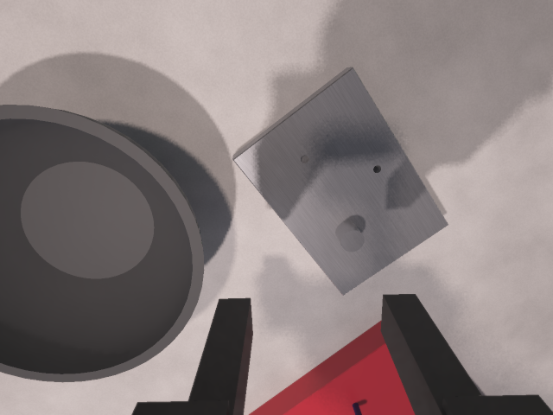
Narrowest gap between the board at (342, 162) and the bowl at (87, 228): 32 mm
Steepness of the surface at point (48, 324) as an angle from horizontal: 58°
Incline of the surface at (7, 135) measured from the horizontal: 60°
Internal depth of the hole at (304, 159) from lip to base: 4 mm
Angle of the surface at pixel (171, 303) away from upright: 24°
